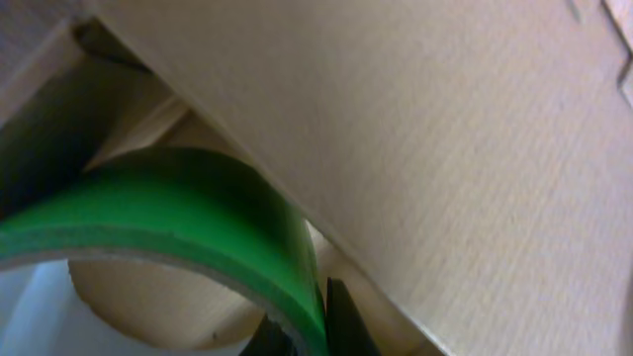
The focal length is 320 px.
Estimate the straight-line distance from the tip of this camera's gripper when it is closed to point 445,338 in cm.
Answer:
3.7

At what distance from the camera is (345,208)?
0.069 m

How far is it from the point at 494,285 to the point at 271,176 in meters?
0.065

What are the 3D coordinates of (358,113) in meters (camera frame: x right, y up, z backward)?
(0.010, 0.014, -0.071)

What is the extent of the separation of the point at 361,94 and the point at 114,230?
0.184 ft

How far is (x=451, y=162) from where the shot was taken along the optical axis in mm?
80

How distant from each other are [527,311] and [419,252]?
0.134 feet

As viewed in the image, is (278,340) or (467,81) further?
(467,81)

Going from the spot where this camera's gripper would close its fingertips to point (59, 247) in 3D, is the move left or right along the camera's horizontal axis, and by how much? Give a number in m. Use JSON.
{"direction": "left", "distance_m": 0.045}

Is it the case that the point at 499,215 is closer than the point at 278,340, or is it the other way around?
the point at 278,340

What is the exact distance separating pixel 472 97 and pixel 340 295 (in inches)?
2.41

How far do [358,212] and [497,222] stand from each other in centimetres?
4.2

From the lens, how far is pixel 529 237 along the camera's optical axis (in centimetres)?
8.9

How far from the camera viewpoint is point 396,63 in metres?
0.075

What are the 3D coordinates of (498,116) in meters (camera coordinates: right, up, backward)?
(0.051, 0.017, -0.087)

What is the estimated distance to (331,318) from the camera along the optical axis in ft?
0.229

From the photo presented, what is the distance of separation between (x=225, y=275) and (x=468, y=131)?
2.69 inches

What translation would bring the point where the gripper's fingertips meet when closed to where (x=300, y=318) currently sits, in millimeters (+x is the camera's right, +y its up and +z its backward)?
(-3, 6, 29)

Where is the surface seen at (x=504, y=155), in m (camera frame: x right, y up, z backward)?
(0.052, 0.006, -0.087)

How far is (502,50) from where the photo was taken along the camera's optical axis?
0.089 m

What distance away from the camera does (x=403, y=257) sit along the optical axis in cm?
7.3

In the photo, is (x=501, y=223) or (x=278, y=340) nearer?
(x=278, y=340)

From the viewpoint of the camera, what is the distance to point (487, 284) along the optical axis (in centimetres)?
8.2

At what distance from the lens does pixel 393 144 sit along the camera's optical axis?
0.243ft
